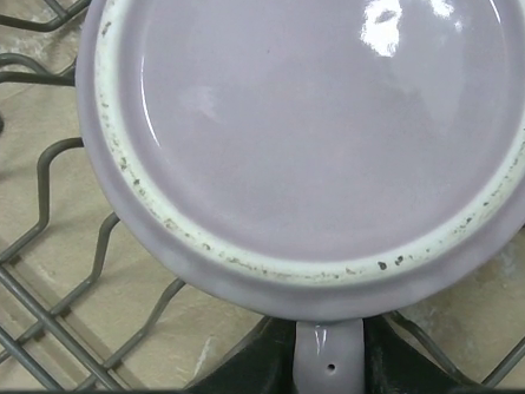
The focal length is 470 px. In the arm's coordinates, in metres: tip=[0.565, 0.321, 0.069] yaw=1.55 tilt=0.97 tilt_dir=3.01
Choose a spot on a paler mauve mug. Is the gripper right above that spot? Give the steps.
Paler mauve mug: at (322, 142)
Going straight down, the gripper lands at: (313, 302)
Error right in the picture ≈ -0.009 m
Error up in the picture ≈ 0.035 m
Picture right, in the arm's axes = (cos(yaw), sin(yaw)) = (cos(1.55), sin(1.55)) = (0.021, 1.000)
Picture up, in the arm's axes = (-sin(yaw), cos(yaw)) = (-1.000, 0.021)
Move = error right × picture right + error up × picture up = -0.009 × (0.021, 1.000) + 0.035 × (-1.000, 0.021) = (-0.035, -0.008) m
Goal = tip + move = (0.565, 0.321) + (-0.035, -0.008) = (0.530, 0.313) m
Distance to move = √((-0.035)² + (-0.008)²) = 0.036 m
Lined up (within 0.02 m)? 0.036 ≥ 0.02, so no
